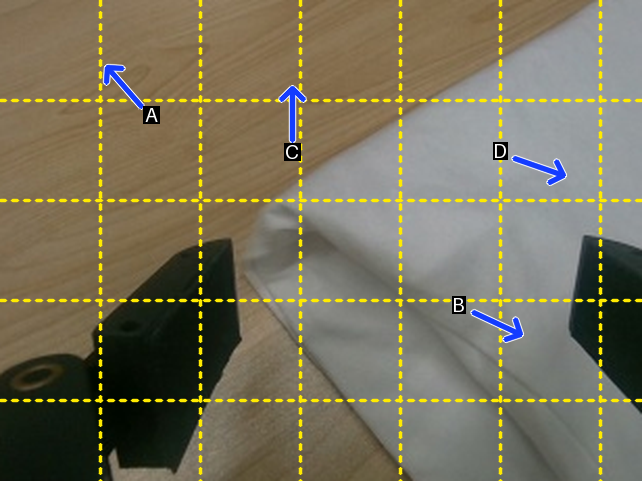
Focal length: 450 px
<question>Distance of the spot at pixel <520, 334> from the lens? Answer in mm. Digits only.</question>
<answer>130</answer>
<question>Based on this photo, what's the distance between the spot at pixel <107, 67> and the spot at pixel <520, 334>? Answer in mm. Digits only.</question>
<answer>181</answer>
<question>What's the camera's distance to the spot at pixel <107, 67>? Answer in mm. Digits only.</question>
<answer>185</answer>
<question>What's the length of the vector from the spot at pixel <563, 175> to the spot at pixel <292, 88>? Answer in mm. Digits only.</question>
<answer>109</answer>
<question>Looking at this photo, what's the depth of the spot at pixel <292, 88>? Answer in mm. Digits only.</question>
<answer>181</answer>
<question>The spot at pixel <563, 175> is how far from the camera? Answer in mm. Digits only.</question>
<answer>159</answer>
